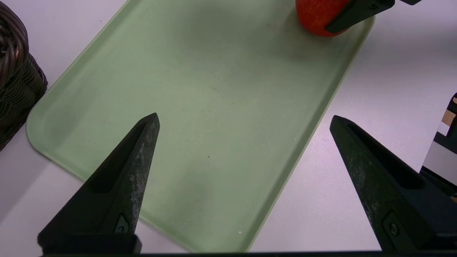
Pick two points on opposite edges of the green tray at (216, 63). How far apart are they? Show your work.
Real size: about 27.3 cm
Opposite edges: (100, 32), (304, 147)
Size in pixels = sqrt((304 - 100)^2 + (147 - 32)^2) = 234 px
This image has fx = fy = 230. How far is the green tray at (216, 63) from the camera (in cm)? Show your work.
Distance from the camera = focal length * real size / size in pixels = 230 * 27.3 / 234 = 26.8 cm
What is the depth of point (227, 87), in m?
0.274
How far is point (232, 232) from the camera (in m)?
0.244
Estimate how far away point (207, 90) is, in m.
0.271
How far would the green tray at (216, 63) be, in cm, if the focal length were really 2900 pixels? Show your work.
Distance from the camera = focal length * real size / size in pixels = 2900 * 27.3 / 234 = 338.3 cm
